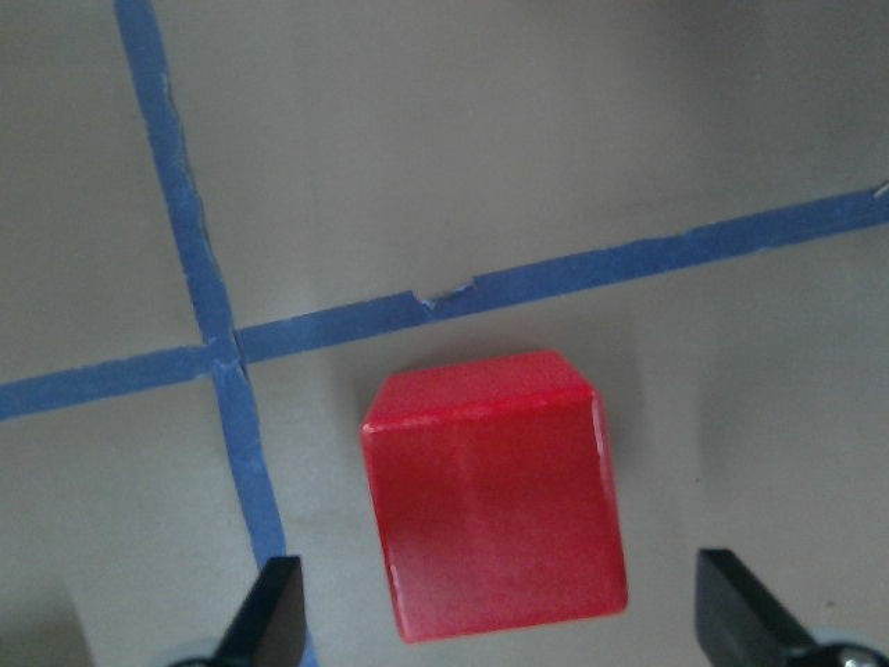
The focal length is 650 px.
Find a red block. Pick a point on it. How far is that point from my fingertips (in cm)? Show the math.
Where the fingertips would meet: pixel (494, 566), depth ≈ 16.0 cm
Red block: pixel (489, 455), depth ≈ 12.9 cm
Ahead = object depth − fingertip depth = 12.9 − 16.0 = -3.1 cm
Right of the fingertips ≈ -0.3 cm
Down from the fingertips ≈ -3.3 cm
Distance = √(ahead² + right² + down²) = √((-3.1)² + (-0.3)² + (-3.3)²) = 4.5 cm
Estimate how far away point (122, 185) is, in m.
0.17
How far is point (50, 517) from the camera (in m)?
0.18
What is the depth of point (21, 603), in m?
0.19
